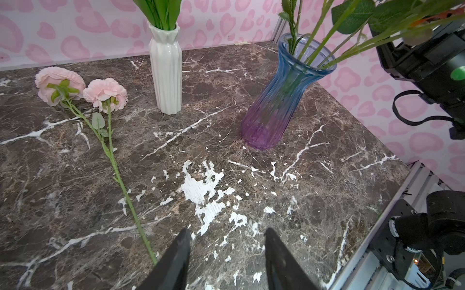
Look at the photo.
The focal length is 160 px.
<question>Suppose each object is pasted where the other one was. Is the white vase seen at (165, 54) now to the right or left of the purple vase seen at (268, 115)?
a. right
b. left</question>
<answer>a. right</answer>
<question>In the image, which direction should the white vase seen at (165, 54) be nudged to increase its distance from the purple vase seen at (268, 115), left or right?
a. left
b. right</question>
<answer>a. left</answer>
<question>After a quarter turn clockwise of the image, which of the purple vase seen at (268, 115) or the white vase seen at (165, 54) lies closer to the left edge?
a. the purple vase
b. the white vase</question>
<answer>a. the purple vase</answer>
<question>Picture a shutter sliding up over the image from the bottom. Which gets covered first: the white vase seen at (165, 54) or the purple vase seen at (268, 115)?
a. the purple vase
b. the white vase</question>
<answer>a. the purple vase</answer>
